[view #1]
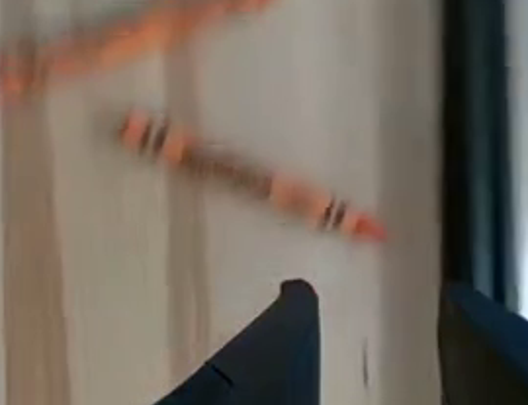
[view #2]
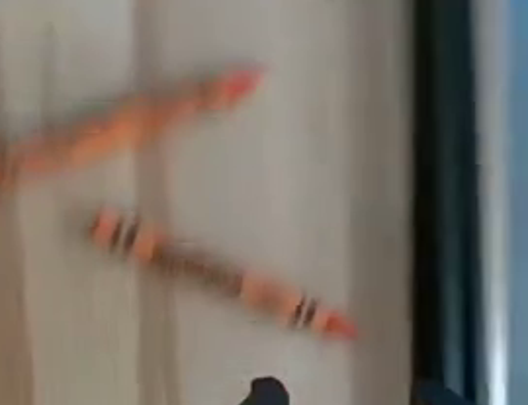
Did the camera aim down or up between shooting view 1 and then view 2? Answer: Up.
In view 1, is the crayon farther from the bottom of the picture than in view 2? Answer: Yes.
